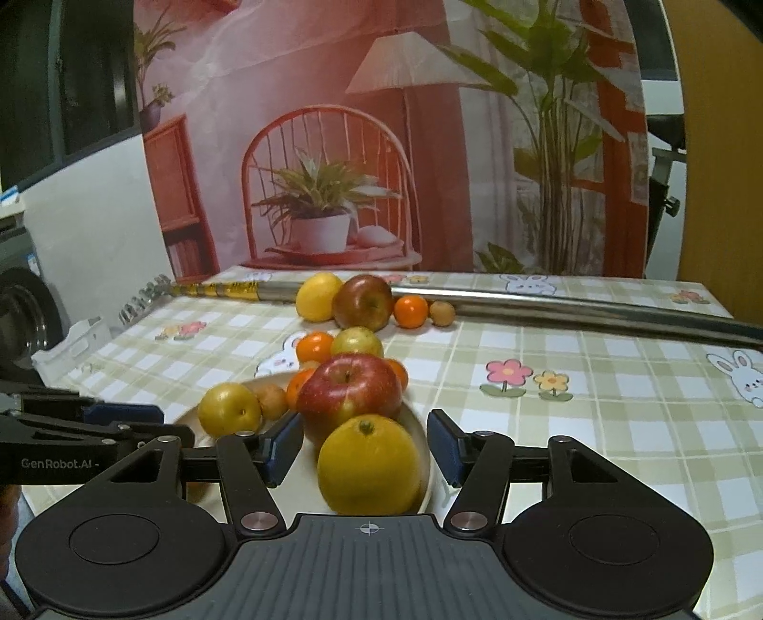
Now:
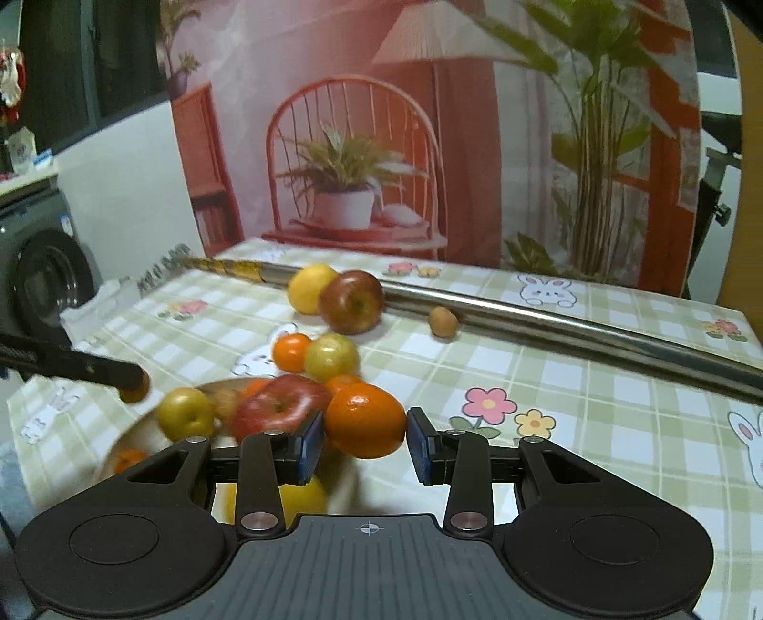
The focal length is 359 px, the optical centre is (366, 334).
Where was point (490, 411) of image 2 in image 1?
[511, 376]
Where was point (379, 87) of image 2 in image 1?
[352, 115]
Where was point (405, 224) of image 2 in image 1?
[381, 244]
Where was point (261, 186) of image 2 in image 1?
[236, 216]
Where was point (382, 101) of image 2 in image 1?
[355, 128]
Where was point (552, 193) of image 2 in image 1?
[517, 203]
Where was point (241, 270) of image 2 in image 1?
[235, 291]
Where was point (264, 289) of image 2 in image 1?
[263, 306]
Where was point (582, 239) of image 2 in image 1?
[547, 242]
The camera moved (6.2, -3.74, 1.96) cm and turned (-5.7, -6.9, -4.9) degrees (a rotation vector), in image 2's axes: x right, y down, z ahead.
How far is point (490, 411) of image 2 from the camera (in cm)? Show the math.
Match in image 1: (511, 376)
Lens distortion: too large to triangulate
Estimated depth ≈ 25.3 cm
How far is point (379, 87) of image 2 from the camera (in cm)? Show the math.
Match in image 1: (352, 115)
Lens distortion: too large to triangulate
Estimated depth ≈ 55.4 cm
